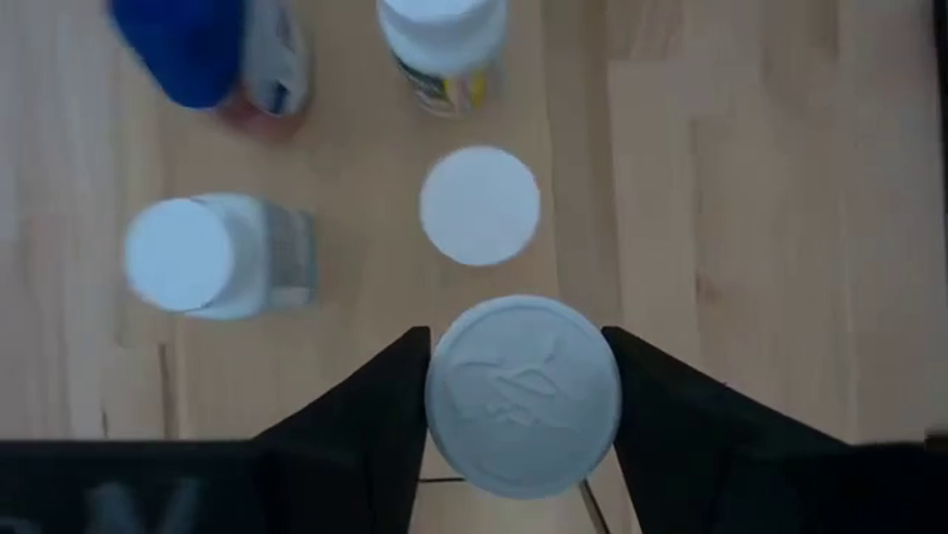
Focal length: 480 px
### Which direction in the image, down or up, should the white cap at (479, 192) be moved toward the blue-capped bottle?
up

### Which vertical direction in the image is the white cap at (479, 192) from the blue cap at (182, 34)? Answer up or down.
down

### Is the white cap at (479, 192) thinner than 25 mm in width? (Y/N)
N

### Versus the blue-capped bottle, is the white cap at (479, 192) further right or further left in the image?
right

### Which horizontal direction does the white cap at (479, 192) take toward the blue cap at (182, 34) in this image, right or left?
left

